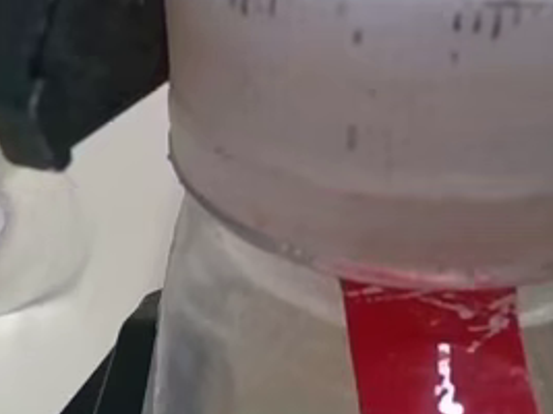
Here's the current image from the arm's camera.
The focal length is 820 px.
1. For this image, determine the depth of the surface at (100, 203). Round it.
13 in or so.
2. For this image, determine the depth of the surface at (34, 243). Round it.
12 in or so.
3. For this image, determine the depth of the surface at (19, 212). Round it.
13 in or so.
